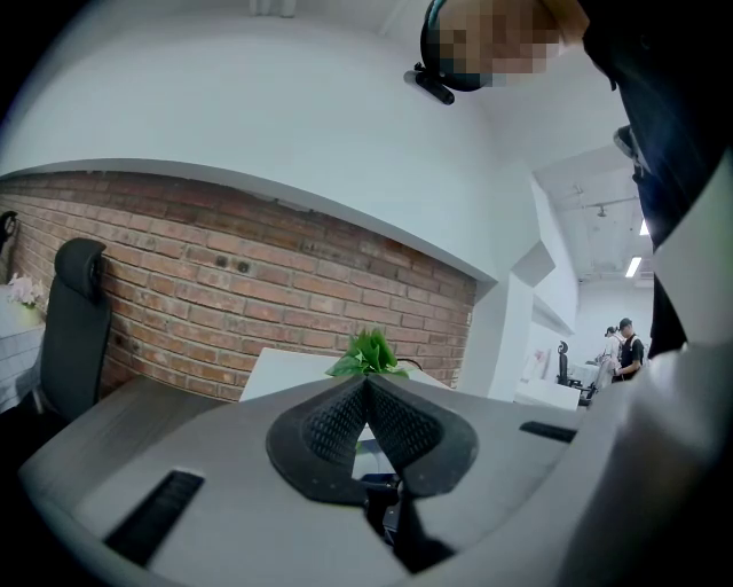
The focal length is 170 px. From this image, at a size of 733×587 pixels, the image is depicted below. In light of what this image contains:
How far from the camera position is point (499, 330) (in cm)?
69.7

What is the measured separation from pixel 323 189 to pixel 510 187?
1025 millimetres

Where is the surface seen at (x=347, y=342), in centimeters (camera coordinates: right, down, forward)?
(-6.4, 17.4, 57.6)

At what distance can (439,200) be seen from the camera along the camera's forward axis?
0.583 meters

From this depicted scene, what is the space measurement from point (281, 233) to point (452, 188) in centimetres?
69.1

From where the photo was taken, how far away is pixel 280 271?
492mm

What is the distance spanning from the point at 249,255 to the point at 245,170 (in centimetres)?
23.8

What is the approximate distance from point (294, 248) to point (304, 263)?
0.181 ft

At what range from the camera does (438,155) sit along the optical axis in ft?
1.961

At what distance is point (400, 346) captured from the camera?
662 mm

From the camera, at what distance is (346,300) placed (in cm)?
57.7

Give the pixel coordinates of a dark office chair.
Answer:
[72,334]

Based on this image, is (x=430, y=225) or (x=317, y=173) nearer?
(x=317, y=173)

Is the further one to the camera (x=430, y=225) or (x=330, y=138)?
(x=430, y=225)

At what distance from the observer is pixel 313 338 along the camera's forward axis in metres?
0.530

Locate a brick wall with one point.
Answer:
(230, 288)

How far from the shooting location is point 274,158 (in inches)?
14.04

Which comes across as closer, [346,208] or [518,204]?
[346,208]

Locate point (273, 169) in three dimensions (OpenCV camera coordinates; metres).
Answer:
(-0.239, -0.315, 0.357)
